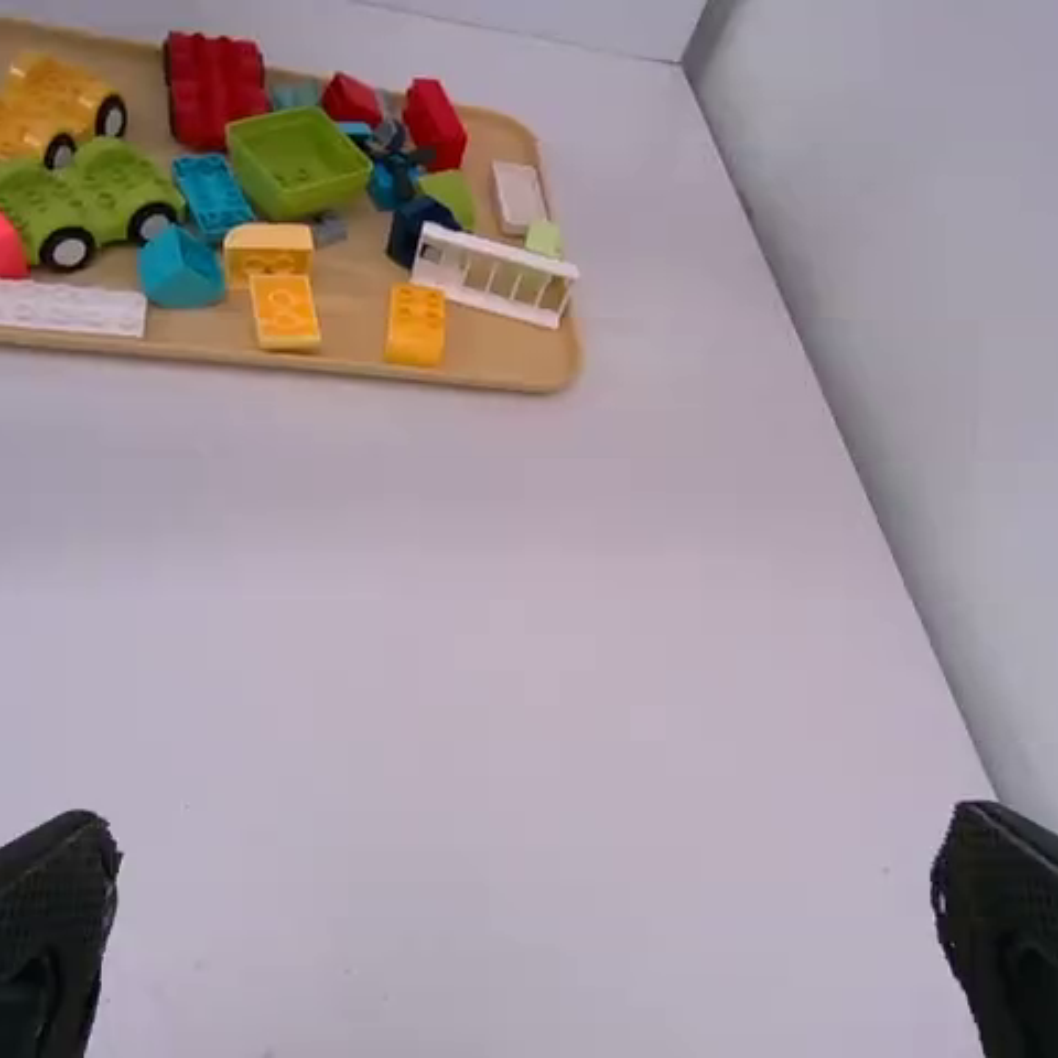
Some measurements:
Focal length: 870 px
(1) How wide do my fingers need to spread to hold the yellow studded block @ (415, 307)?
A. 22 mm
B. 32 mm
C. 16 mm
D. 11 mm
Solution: B.
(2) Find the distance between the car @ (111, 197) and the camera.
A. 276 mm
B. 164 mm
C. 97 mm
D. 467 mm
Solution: D.
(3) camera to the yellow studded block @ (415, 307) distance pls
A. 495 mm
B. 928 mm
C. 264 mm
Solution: A.
